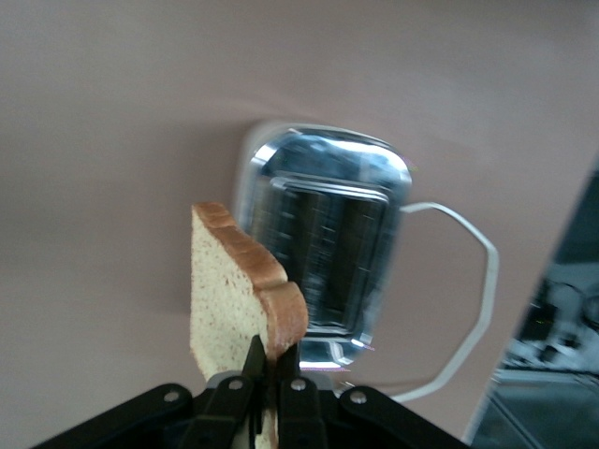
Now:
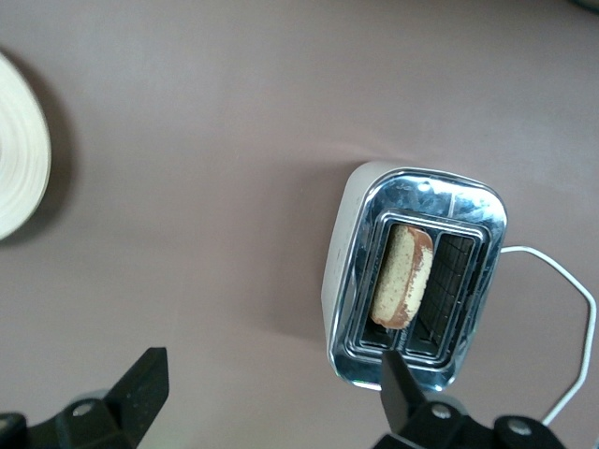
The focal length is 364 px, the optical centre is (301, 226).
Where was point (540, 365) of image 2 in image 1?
[448, 314]
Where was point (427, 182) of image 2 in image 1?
[321, 143]
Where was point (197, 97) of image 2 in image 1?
[50, 43]
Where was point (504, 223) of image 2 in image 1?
[406, 181]
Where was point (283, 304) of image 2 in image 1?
[188, 282]
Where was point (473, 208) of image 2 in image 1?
[371, 168]
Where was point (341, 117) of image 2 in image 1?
[233, 69]
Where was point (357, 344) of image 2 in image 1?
hidden
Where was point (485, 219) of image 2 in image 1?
[384, 179]
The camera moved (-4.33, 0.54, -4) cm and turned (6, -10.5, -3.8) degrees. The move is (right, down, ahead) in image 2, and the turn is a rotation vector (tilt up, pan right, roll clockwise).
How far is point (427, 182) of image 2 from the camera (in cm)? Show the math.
Same point in image 1: (321, 143)
Lens distortion: small
Without the rotation = (321, 143) rotated by (-6, 10.5, 3.8) degrees = (393, 184)
Shift in x = 393 - 427 = -34 px
Pixels from centre = 393 - 301 = 92 px
Depth = (focal length * move right - pixels from centre * move ahead) / shift = (364 * (-4.33) - 92 * (-4)) / (-34) = (-1576.12 - (-368)) / (-34) = -1208.12 / (-34) = 35.5 cm
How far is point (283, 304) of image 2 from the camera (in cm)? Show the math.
Same point in image 1: (188, 282)
Lens distortion: small
Without the rotation = (188, 282) rotated by (-6, 10.5, 3.8) degrees = (252, 313)
Shift in x = 252 - 283 = -31 px
Pixels from centre = 252 - 301 = -49 px
Depth = (focal length * move right - pixels from centre * move ahead) / shift = (364 * (-4.33) - (-49) * (-4)) / (-31) = (-1576.12 - 196) / (-31) = -1772.12 / (-31) = 57.2 cm
